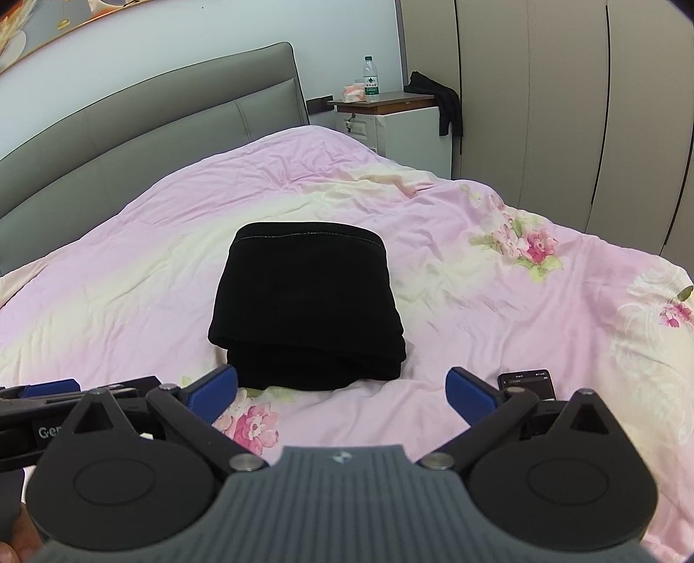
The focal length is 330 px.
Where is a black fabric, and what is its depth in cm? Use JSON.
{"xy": [307, 315], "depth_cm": 35.6}
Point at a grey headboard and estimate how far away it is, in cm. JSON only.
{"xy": [80, 170], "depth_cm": 88.6}
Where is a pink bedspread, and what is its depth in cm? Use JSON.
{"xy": [495, 288], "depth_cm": 46.5}
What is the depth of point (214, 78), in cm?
106.5
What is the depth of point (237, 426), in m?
0.315
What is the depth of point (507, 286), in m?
0.462
